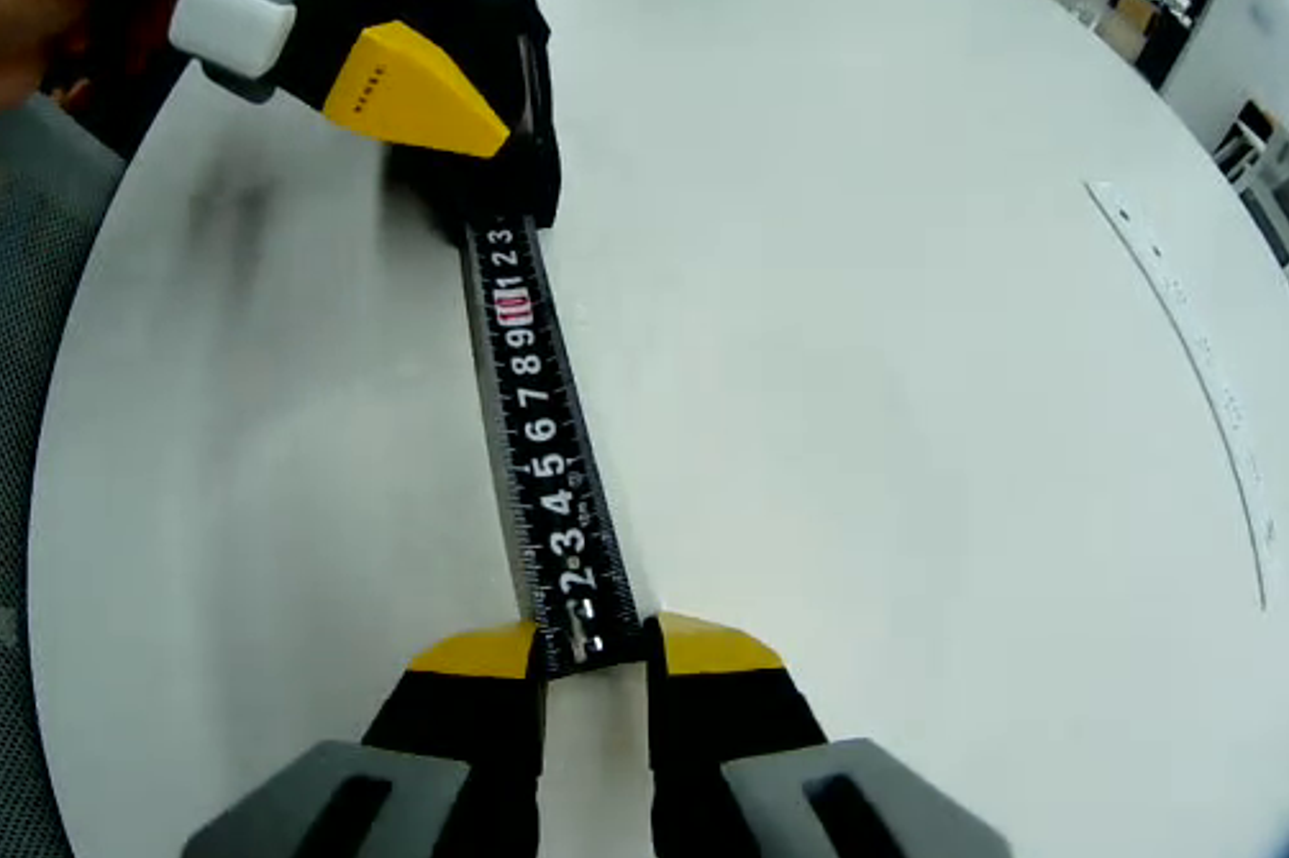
In camera coordinates, the black tape measure has a depth of 0.12 meters.
